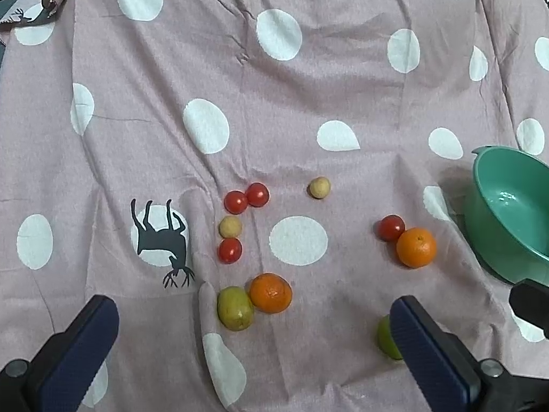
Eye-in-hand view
Q: Determine whether the yellow-green fruit at <234, 308> is narrower than 1 cm.
A) No
B) Yes
A: A) No
Q: how far apart the green bowl at <518, 202> and the yellow-green fruit at <234, 308>
A) 18.3 cm
B) 28.4 cm
C) 44.2 cm
D) 11.8 cm
A: C) 44.2 cm
Q: Which sits in front relative to the camera, the pink blanket at <284, 48> or the yellow-green fruit at <234, 308>?
A) the yellow-green fruit
B) the pink blanket
A: A) the yellow-green fruit
Q: Work out how far the green bowl at <518, 202> is from the camera's viewpoint.
A) 169.4 cm
B) 356.7 cm
C) 38.2 cm
D) 80.4 cm
A: C) 38.2 cm
